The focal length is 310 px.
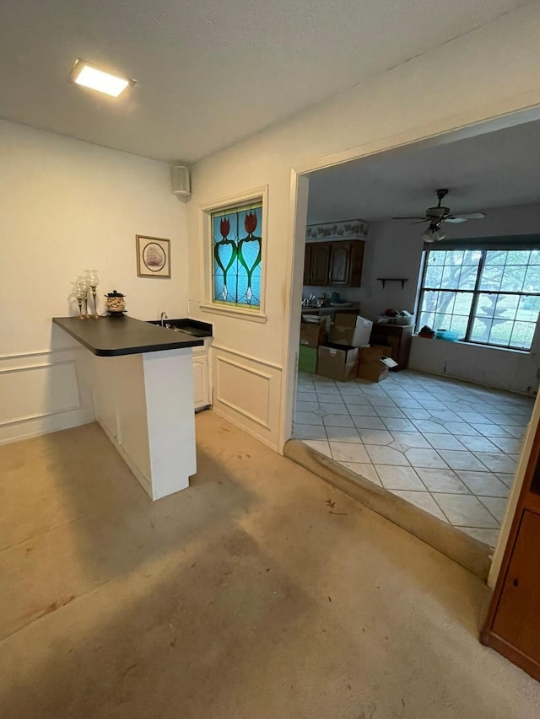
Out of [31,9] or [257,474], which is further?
[257,474]

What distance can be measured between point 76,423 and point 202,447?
1.28 m

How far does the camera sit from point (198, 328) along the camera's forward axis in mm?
3367

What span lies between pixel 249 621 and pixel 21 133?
11.2 ft

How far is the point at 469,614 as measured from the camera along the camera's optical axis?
1.38 metres

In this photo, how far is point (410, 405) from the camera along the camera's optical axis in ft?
11.9

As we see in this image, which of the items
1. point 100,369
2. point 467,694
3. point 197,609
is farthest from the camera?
point 100,369

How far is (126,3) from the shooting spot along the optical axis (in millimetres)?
1242

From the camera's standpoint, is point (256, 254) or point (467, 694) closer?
point (467, 694)

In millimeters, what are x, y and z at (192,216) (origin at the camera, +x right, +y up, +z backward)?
(-780, 1449, -3133)

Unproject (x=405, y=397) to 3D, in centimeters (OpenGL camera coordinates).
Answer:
(169, -47, -388)

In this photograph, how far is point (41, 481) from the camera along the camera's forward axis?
7.04 feet

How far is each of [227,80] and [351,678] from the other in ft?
9.30

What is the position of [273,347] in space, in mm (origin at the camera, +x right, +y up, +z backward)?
(31, 95, -2504)

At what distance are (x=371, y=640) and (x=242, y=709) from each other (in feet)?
1.83

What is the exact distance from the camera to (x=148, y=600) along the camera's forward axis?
140 centimetres

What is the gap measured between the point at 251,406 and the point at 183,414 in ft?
3.02

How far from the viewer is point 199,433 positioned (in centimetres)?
287

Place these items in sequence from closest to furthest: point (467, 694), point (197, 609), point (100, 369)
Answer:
1. point (467, 694)
2. point (197, 609)
3. point (100, 369)

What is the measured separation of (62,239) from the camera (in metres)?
2.57

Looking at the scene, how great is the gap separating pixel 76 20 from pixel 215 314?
6.76 feet

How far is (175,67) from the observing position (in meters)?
1.62

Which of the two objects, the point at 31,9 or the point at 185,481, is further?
the point at 185,481
